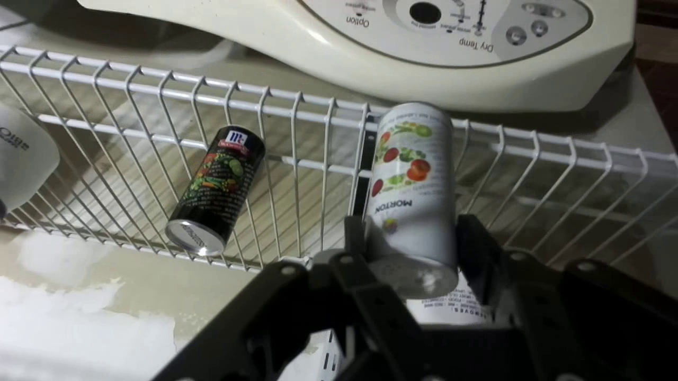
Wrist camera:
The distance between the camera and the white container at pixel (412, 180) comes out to 6.6 inches.
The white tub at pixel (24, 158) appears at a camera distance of 12.6 inches.
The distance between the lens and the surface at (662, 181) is 11.2 inches.
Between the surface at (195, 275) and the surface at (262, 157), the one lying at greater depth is the surface at (195, 275).
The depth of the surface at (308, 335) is 4.7 inches.
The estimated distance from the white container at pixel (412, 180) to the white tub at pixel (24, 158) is 13.0 inches.
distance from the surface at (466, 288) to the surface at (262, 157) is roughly 8.2 inches
